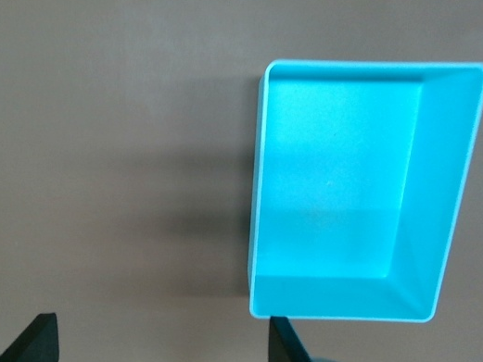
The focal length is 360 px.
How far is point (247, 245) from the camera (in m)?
0.550
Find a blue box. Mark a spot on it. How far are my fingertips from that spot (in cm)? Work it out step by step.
Where the fingertips would meet: at (166, 325), depth ≈ 16.4 cm
Blue box: at (364, 143), depth ≈ 50.2 cm
Forward = object depth - fingertip depth = 50.2 - 16.4 = 33.8 cm
Right of the fingertips ≈ 25.6 cm
Down from the fingertips ≈ -13.3 cm
Straight-line distance = sqrt(forward^2 + right^2 + down^2) = sqrt(33.8^2 + 25.6^2 + (-13.3)^2) = 44.4 cm
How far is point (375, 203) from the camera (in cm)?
52.4
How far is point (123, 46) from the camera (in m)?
0.479
